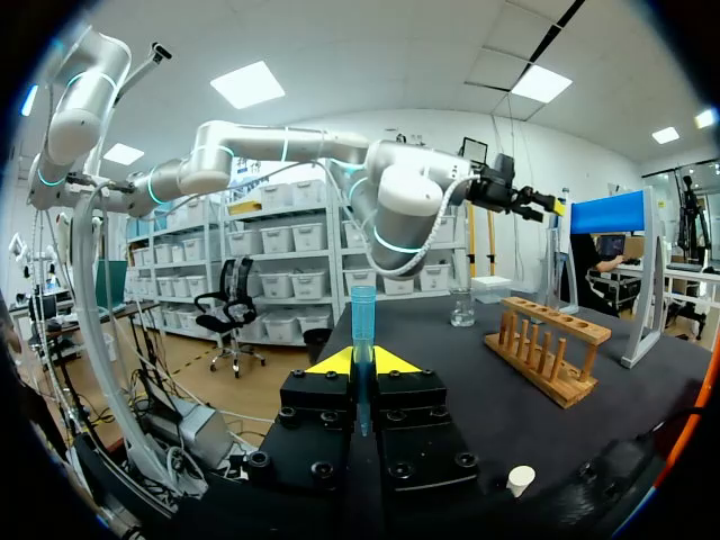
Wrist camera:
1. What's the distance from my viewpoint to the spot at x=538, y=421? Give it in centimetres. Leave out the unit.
16
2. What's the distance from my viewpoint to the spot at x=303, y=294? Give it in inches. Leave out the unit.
80
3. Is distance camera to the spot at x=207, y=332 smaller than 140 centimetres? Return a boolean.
false
